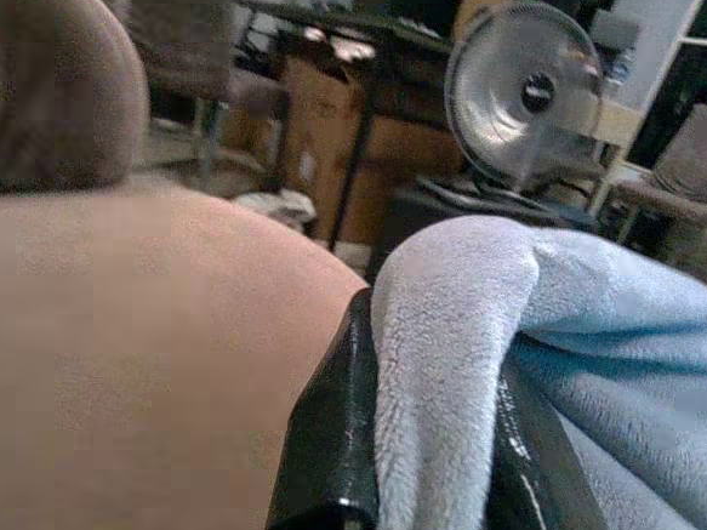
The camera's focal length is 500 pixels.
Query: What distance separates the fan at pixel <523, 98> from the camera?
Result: 1266 mm
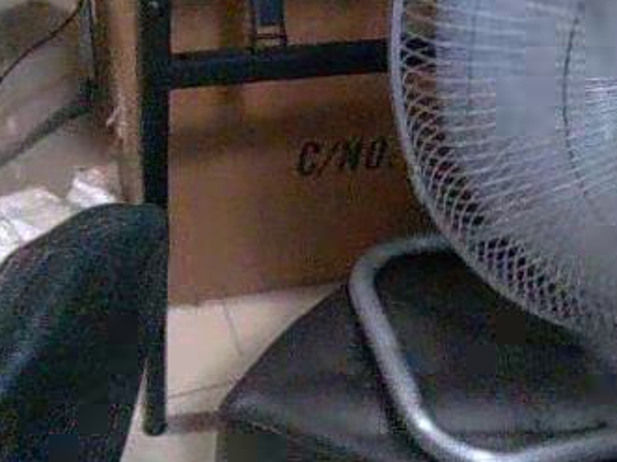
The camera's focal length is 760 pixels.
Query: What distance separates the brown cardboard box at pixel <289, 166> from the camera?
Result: 888 mm
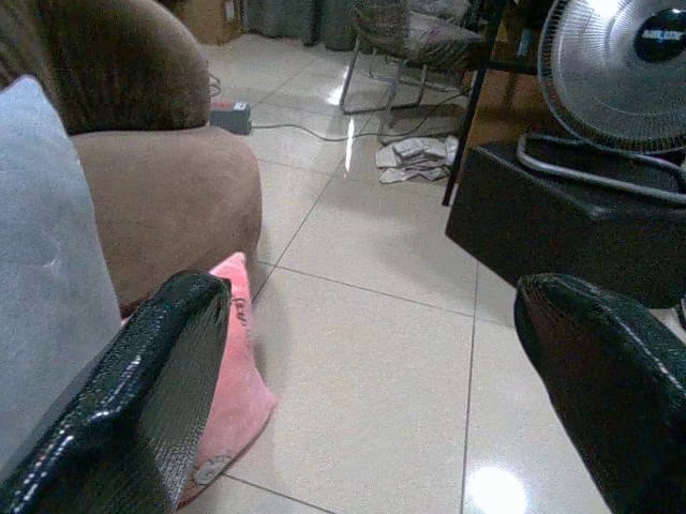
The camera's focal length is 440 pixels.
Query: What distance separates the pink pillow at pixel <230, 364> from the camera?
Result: 641 mm
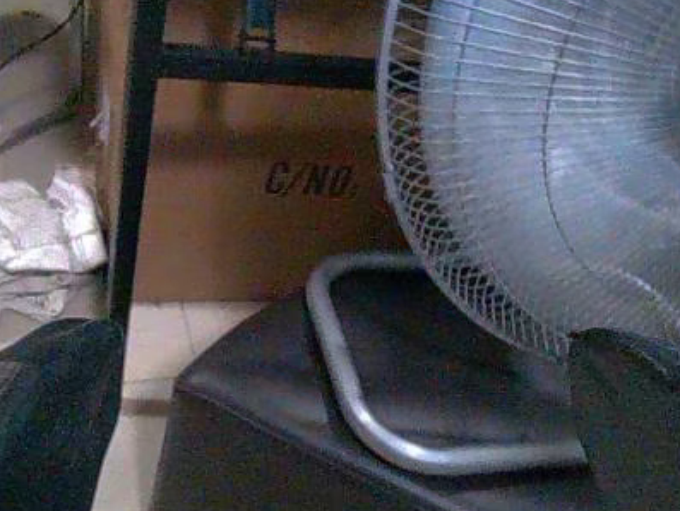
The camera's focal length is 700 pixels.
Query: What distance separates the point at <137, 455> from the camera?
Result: 816 mm
